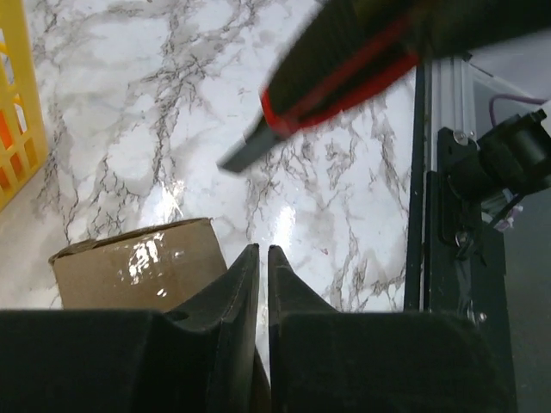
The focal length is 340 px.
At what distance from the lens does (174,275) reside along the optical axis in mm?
130

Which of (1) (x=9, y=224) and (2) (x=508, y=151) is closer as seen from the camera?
(1) (x=9, y=224)

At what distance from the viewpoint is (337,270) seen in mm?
372

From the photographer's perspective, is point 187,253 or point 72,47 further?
point 72,47

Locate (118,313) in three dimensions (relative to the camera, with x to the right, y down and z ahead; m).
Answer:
(-0.016, 0.011, 0.035)

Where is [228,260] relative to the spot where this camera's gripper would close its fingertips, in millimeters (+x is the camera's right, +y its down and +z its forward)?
(-42, 30, 184)

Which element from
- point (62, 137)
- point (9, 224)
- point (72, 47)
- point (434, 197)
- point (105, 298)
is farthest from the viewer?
point (434, 197)

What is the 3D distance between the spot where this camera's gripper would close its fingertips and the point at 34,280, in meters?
0.229

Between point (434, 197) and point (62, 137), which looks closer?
point (62, 137)

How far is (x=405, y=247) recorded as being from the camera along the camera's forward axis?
1.376ft

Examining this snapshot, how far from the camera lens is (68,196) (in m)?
0.303

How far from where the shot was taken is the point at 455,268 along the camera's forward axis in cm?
43.3

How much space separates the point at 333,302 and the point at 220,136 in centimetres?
22.2

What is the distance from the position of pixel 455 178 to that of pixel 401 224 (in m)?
0.114

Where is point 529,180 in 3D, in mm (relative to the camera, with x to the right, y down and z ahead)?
(280, -34, 371)

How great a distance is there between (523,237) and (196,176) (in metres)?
0.482

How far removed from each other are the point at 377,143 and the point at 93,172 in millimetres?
355

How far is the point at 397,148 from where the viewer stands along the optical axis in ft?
1.578

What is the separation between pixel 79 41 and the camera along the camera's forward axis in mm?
366

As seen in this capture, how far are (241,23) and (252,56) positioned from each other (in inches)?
2.32

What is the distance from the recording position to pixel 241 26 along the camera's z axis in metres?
0.463

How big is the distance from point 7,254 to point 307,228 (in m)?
0.276

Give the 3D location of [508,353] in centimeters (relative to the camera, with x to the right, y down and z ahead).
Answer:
(28.0, 17.3, 40.5)

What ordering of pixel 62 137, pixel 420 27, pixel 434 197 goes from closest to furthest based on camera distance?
pixel 420 27, pixel 62 137, pixel 434 197

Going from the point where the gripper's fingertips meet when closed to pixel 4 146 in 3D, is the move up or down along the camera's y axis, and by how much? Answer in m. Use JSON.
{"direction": "up", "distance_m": 0.063}

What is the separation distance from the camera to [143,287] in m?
0.125

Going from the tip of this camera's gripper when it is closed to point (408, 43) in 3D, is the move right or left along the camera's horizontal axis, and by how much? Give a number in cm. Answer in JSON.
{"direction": "right", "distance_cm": 3.4}
